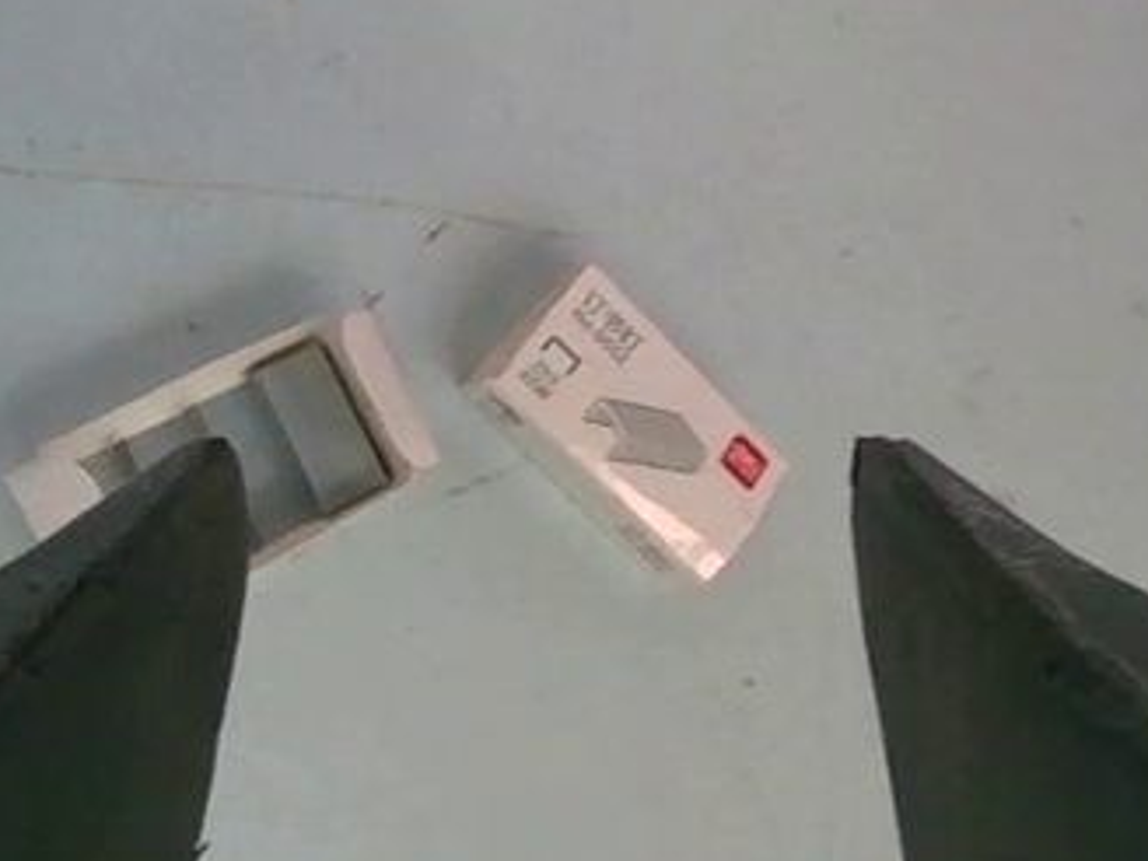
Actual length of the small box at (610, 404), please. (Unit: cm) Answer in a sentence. I'd put the small box at (610, 404) at 5.6 cm.
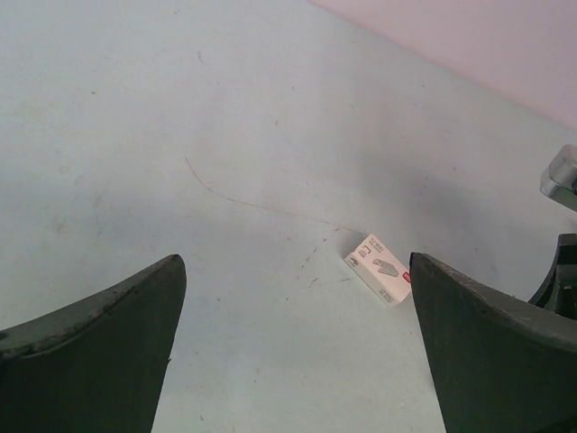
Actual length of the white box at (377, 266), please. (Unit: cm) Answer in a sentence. I'd put the white box at (377, 266) at 5.3 cm.
